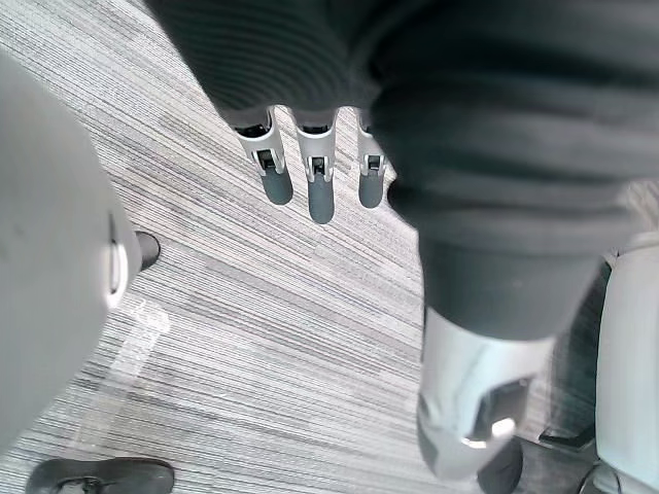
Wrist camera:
depth at point (x=310, y=66) = 66 millimetres.
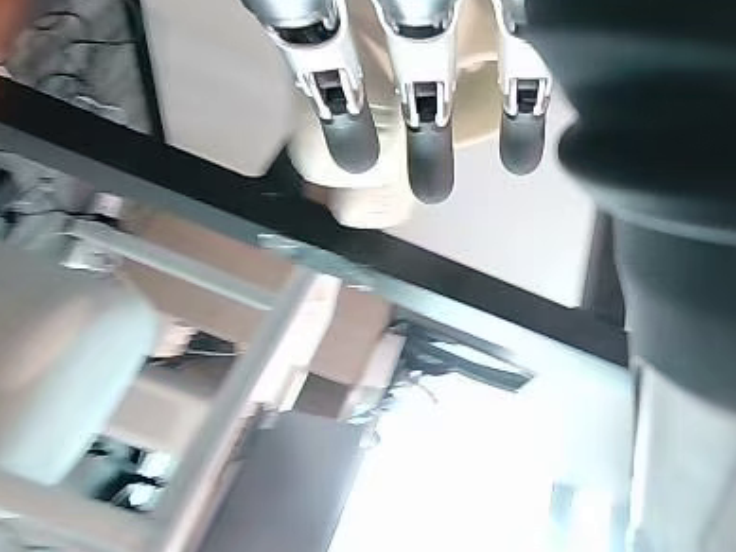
depth at point (x=46, y=322) = 965 millimetres.
